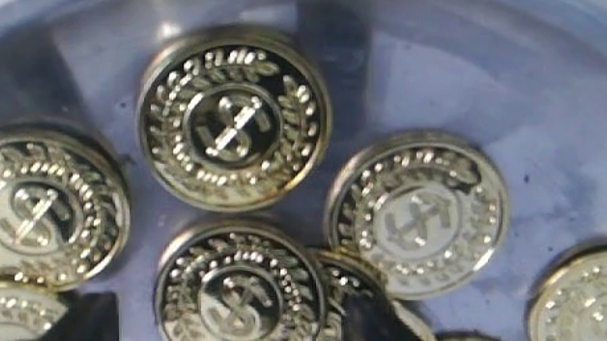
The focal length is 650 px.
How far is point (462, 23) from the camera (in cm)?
11.0
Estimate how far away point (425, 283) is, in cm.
13.0
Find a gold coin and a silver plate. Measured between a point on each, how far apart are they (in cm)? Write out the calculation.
Gold coin: at (236, 109), depth ≈ 11.5 cm
Silver plate: at (423, 38), depth ≈ 11.3 cm
Offset in the image plane ≈ 3.4 cm
Depth offset = 11.5 − 11.3 = 0.2 cm
Straight-line distance = √(offset in the image plane² + depth offset²) = √(3.4² + 0.2²) = 3.4 cm
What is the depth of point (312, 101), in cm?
11.5
